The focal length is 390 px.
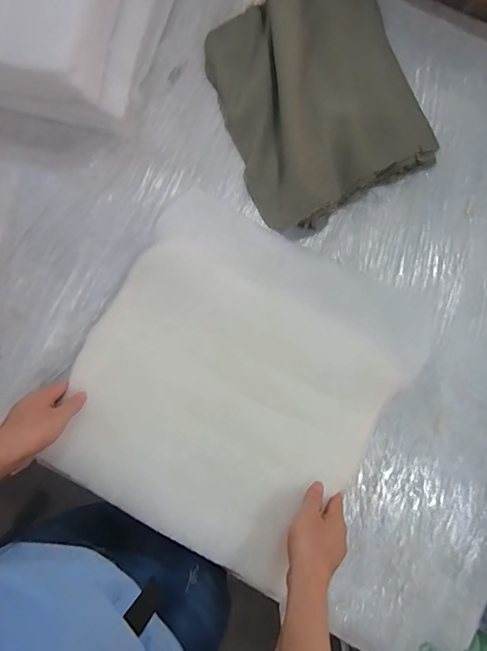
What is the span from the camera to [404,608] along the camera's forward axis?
63.2 cm

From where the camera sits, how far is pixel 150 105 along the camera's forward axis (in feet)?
2.421

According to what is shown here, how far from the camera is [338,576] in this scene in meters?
0.640

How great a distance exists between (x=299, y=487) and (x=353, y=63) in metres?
0.772

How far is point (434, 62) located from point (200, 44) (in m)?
0.489

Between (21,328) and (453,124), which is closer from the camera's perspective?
(21,328)

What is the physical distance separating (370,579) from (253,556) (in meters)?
0.217

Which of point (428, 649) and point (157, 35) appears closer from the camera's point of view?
point (428, 649)

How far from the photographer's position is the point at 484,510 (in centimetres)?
65.3

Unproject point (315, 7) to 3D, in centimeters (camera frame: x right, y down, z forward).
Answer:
(14.6, -63.9, 74.9)

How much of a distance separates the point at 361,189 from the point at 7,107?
68.2 centimetres

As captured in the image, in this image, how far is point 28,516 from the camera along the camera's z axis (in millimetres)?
495

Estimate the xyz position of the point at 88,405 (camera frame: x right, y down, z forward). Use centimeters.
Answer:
(-23.5, 12.1, 59.2)

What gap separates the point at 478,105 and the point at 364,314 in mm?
525

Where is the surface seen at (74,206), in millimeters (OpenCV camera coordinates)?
(-315, -223, 709)

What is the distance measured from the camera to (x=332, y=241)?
28.26 inches

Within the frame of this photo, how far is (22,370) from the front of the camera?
661 mm

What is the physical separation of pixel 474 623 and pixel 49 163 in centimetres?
107.4

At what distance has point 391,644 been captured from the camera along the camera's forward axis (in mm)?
623

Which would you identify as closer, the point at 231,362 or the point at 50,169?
the point at 231,362

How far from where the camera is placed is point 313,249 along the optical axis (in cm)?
71.5
